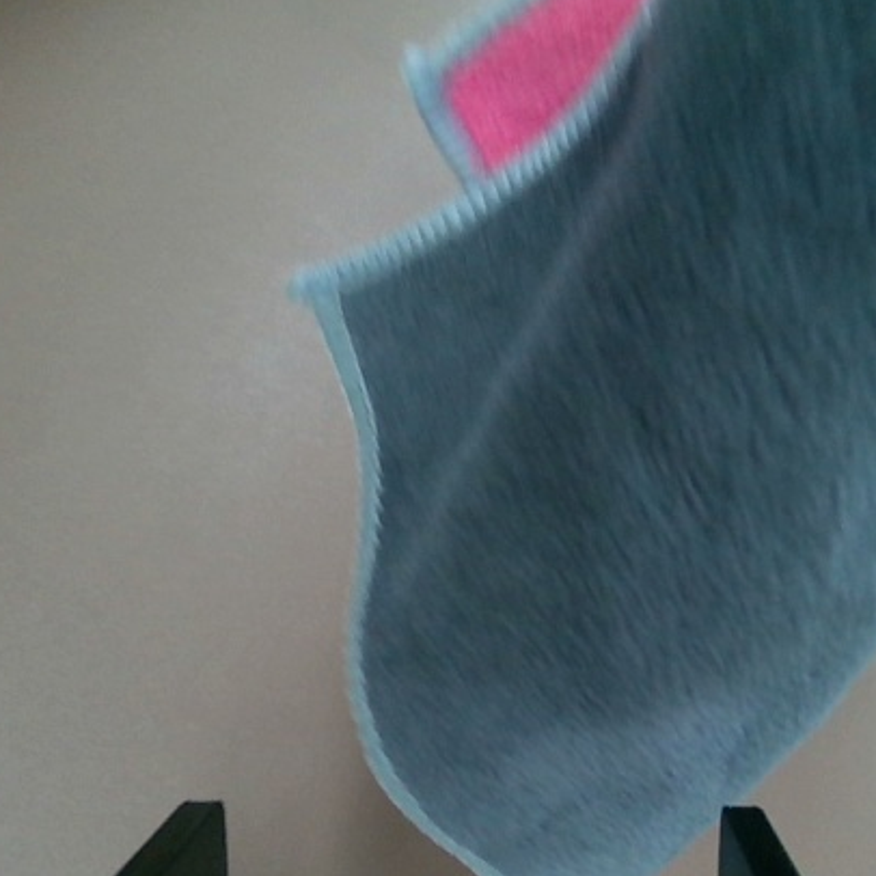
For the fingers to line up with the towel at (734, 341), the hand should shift 0.04 m to the right.
